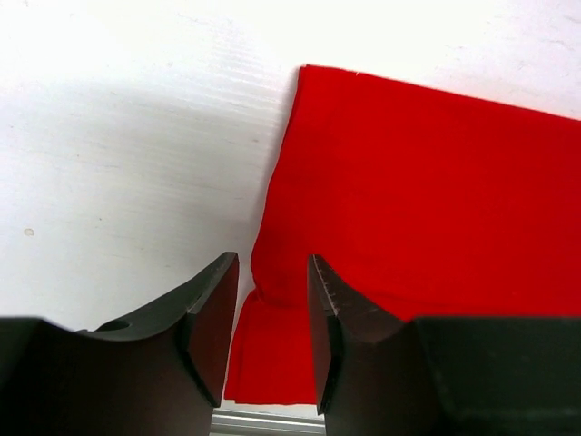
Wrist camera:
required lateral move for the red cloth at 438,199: Right
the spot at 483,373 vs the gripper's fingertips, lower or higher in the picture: Lower
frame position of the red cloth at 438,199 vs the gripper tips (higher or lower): Higher
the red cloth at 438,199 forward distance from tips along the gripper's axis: 5.9cm
